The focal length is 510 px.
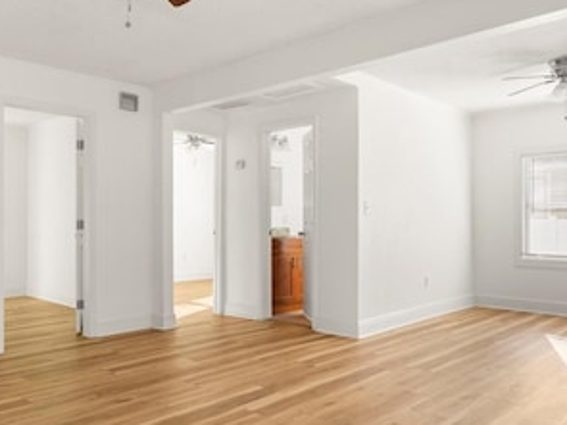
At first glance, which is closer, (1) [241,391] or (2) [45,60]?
(1) [241,391]

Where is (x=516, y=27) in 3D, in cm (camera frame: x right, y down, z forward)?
(144, -114, 324)

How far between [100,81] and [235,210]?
218cm

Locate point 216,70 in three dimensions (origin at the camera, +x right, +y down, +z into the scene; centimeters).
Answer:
(-67, -139, 506)

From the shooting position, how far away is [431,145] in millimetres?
6470

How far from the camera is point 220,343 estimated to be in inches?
196

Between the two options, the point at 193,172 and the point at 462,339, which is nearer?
the point at 462,339

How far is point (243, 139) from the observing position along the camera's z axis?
21.3 feet

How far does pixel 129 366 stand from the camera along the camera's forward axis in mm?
4165

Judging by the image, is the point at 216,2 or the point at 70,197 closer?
the point at 216,2

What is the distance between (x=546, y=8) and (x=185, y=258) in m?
8.14

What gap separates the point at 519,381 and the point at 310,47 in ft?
9.96

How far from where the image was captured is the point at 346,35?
12.9ft

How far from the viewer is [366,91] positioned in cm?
543

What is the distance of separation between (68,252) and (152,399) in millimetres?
4663

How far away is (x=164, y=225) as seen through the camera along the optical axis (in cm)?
573

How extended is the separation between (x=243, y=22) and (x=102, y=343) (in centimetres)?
330

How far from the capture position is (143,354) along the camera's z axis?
4544 millimetres

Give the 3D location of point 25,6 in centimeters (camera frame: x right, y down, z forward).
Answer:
(-180, -143, 359)

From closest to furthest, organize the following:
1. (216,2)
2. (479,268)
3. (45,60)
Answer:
1. (216,2)
2. (45,60)
3. (479,268)

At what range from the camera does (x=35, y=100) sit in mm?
4904

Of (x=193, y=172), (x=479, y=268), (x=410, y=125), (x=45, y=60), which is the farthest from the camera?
(x=193, y=172)

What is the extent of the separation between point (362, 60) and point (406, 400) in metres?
2.44
